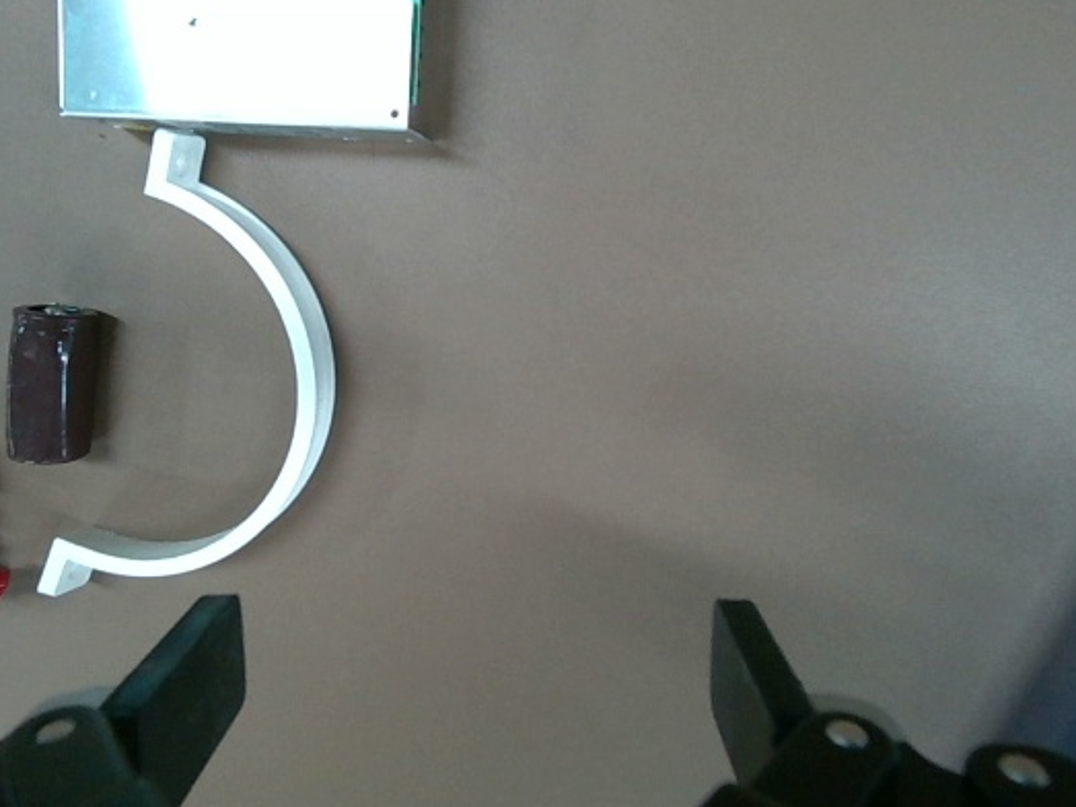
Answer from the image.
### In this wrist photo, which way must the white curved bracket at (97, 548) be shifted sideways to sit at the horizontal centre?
right

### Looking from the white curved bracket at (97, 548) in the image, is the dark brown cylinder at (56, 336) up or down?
up

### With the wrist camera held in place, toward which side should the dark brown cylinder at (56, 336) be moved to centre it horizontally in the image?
right

